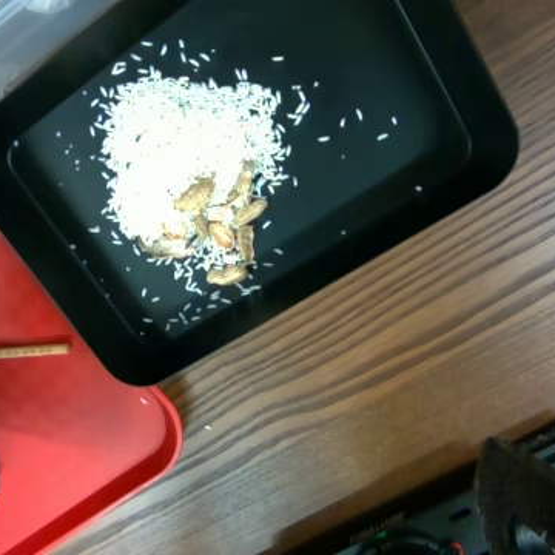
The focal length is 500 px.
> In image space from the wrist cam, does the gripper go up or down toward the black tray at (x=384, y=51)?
up
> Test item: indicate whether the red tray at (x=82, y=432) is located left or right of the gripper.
left
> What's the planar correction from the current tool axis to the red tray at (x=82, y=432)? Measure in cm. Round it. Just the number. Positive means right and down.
-12, 19
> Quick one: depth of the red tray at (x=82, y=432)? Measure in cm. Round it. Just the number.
38
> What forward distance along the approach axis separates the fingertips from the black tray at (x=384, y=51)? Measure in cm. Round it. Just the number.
24
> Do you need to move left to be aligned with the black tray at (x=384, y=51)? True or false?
False
